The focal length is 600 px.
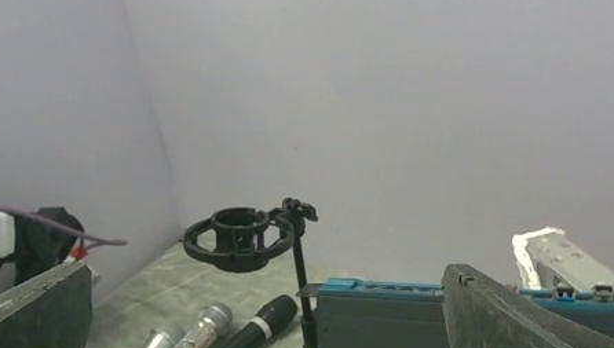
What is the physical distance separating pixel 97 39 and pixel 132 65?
8.5 centimetres

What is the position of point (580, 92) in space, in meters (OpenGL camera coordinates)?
(0.301, 0.089, -0.673)

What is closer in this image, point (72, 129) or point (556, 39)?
point (556, 39)

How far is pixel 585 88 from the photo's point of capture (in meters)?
0.668

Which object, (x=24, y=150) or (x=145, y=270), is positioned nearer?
(x=24, y=150)

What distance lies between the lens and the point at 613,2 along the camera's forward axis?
0.620 metres

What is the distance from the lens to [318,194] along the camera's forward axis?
0.959 metres

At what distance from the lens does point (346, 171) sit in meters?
0.910

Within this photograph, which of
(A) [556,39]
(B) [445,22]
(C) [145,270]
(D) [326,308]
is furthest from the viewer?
(C) [145,270]

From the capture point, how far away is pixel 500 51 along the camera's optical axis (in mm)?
704

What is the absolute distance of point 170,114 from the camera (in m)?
1.082

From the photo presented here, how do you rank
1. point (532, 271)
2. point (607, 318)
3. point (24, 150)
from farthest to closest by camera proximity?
point (24, 150) > point (532, 271) > point (607, 318)

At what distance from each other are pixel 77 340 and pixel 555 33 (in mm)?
645

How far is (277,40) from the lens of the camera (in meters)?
0.880

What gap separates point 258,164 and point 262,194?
0.058 m

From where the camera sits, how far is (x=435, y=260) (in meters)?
0.883

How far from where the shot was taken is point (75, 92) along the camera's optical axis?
0.958m

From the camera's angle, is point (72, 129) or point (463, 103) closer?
point (463, 103)

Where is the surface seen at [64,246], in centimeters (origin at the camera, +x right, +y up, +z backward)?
(-33.8, -10.1, -81.4)

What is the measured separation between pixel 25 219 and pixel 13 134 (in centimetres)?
20.0

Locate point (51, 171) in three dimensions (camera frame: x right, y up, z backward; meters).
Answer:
(-0.409, 0.004, -0.939)

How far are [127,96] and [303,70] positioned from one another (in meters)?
0.354

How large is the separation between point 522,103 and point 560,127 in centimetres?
5.1
